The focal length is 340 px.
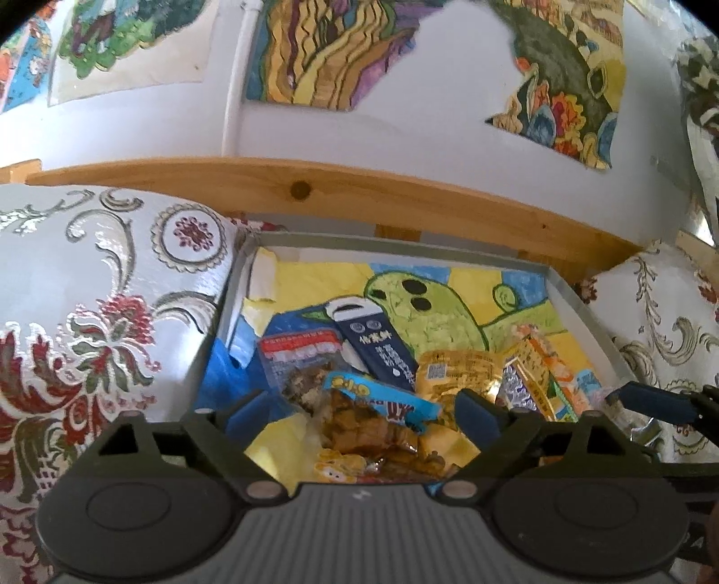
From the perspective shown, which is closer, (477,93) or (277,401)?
(277,401)

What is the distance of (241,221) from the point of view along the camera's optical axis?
299 mm

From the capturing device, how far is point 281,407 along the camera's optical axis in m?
0.198

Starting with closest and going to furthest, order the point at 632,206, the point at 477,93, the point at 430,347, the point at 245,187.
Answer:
the point at 430,347
the point at 245,187
the point at 477,93
the point at 632,206

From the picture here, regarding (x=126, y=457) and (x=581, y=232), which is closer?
(x=126, y=457)

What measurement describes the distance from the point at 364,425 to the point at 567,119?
18.72 inches

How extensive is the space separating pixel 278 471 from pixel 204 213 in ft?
0.690

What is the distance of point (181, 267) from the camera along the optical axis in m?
0.204

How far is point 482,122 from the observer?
1.138 feet

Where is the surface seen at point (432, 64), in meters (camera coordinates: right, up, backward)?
(0.081, 0.290, -0.305)

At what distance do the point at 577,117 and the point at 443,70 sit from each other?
21.7 cm

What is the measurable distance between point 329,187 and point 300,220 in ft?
0.143

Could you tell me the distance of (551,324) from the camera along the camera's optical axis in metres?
0.330

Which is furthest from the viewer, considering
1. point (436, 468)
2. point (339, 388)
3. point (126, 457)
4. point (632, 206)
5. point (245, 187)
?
point (632, 206)

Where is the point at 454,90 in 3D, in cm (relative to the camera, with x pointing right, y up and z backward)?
(11.0, 26.4, -32.4)

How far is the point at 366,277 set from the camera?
1.051 feet

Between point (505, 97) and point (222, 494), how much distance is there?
0.463m

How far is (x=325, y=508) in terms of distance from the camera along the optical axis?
0.052 meters

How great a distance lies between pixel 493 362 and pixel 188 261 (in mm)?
224

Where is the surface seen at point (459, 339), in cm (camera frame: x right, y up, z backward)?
(8.6, -2.4, -28.5)

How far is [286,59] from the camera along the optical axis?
28.4cm

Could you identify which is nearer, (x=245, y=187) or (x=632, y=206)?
(x=245, y=187)

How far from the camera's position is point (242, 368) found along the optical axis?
20.6 centimetres
